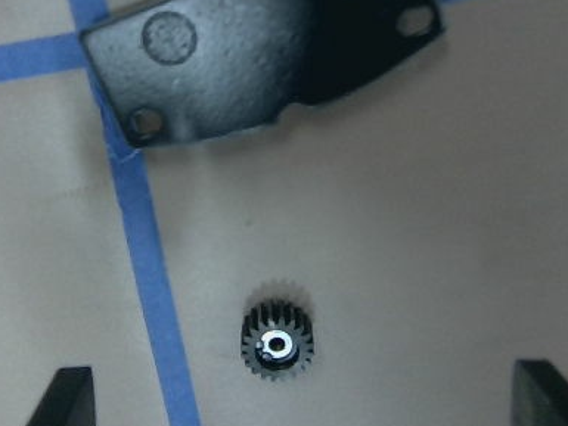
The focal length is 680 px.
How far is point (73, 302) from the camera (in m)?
0.209
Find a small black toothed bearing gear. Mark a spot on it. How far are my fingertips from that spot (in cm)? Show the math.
Where the fingertips would meet: pixel (299, 377), depth ≈ 16.0 cm
Small black toothed bearing gear: pixel (276, 327), depth ≈ 20.1 cm
Forward = object depth − fingertip depth = 20.1 − 16.0 = 4.1 cm
Right of the fingertips ≈ -0.3 cm
Down from the fingertips ≈ 0.0 cm
Total distance = √(forward² + right² + down²) = √(4.1² + (-0.3)² + 0.0²) = 4.1 cm
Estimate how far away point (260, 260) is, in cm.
20.5
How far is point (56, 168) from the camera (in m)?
0.197
